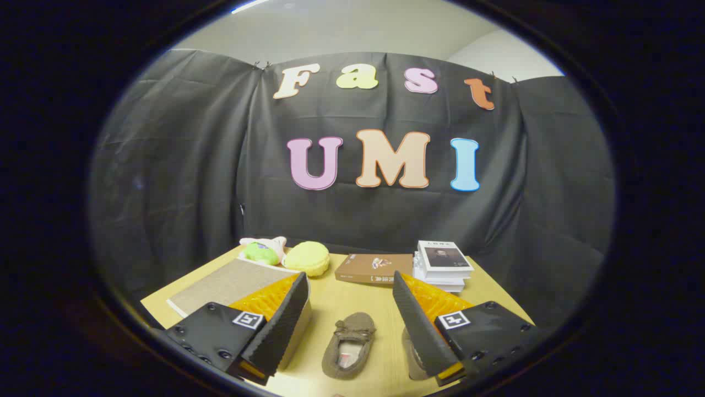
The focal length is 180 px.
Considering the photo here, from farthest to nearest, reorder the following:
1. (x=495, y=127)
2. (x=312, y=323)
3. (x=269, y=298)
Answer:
1. (x=495, y=127)
2. (x=312, y=323)
3. (x=269, y=298)

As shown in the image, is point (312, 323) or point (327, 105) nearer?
point (312, 323)

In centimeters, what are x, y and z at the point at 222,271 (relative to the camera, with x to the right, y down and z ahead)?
(-34.0, 19.1, 33.3)

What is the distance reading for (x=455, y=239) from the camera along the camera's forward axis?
846 millimetres

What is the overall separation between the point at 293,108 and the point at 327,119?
0.223 m

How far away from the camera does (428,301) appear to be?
3.60 inches

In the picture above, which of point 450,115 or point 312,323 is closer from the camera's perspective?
point 312,323

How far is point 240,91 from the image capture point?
671mm

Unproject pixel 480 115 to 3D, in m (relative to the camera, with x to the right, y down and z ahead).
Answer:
(0.676, -0.564, 0.690)

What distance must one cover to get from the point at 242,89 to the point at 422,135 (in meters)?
1.071

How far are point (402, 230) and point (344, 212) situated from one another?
319 mm

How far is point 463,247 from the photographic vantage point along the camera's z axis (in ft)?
2.792

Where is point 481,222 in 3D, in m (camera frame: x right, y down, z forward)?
(0.672, 0.103, 0.801)

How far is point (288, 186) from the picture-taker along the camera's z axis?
90.6 centimetres

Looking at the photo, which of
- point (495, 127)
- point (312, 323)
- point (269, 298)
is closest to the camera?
point (269, 298)

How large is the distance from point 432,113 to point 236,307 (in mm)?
1018

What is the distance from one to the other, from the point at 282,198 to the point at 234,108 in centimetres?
68.4

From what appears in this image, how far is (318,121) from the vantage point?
0.816 meters

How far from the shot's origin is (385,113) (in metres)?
0.773

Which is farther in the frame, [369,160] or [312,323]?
[369,160]

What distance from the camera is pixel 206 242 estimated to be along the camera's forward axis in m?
0.754

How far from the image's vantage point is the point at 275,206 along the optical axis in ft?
3.068

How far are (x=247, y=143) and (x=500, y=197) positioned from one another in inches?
56.77
